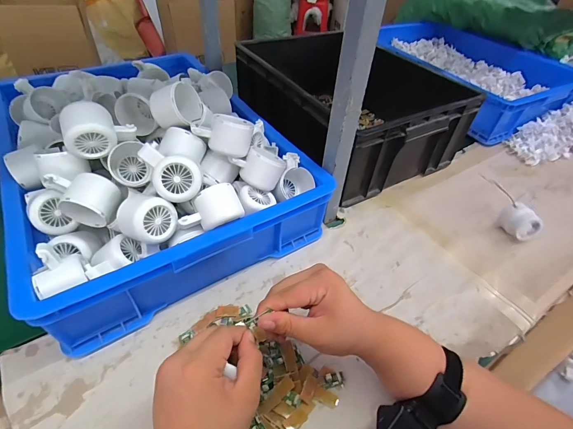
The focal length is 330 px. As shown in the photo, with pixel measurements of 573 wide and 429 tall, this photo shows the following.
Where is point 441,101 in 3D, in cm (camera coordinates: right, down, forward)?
(34.6, -25.2, 72.9)

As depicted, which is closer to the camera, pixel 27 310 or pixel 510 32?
pixel 27 310

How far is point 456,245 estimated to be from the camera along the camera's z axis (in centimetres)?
57.6

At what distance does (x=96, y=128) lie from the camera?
0.39 m

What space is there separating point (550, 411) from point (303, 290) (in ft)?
0.96

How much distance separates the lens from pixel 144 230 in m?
0.38

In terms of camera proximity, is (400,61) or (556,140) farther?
(556,140)

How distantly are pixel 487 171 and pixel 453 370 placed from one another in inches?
21.72

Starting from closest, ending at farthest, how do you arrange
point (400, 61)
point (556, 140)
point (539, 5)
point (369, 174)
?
1. point (369, 174)
2. point (400, 61)
3. point (556, 140)
4. point (539, 5)

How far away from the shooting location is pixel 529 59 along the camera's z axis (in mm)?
1043

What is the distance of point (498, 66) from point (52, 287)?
4.479ft

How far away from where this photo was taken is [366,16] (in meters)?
0.36

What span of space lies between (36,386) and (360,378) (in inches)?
15.15

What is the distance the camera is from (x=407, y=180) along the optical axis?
28.12 inches

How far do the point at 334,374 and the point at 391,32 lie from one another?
121.2cm

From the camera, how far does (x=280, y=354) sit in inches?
16.24

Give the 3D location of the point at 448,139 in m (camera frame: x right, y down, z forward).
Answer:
(0.343, -0.158, 0.690)

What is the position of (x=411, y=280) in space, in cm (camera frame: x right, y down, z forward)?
(19.9, 10.4, 51.9)

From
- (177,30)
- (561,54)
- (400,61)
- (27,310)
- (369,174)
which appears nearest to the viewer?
(27,310)

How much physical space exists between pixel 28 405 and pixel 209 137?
0.38 m

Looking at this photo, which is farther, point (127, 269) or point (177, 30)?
point (177, 30)

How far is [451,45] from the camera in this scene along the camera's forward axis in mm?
1234

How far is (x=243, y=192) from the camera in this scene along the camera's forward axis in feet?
1.52
